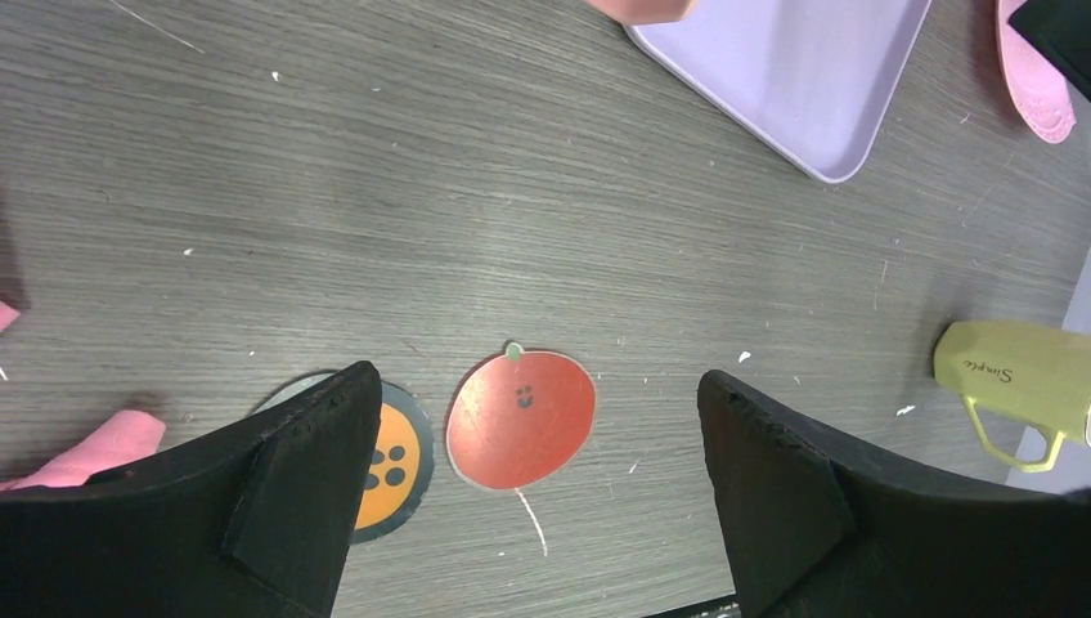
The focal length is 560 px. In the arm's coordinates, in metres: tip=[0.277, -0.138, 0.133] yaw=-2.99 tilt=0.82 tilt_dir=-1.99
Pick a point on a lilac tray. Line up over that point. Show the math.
Lilac tray: pixel (793, 63)
Where the gripper would land: (406, 305)
Offset right in the image ≈ 0.233 m
Offset up in the image ≈ 0.125 m
Image right, in the arm's axes = (cos(yaw), sin(yaw)) = (cos(-2.99), sin(-2.99)) = (-0.989, -0.151)
Image up, in the arm's axes = (-sin(yaw), cos(yaw)) = (0.151, -0.989)
Move = offset right × image right + offset up × image up = 0.233 × (-0.989, -0.151) + 0.125 × (0.151, -0.989) = (-0.212, -0.159) m
Target = tip + move = (0.277, -0.138) + (-0.212, -0.159) = (0.065, -0.297) m
Length of the move = √((-0.212)² + (-0.159)²) = 0.265 m
Lined up already (within 0.02 m)? 0.265 ≥ 0.02, so no
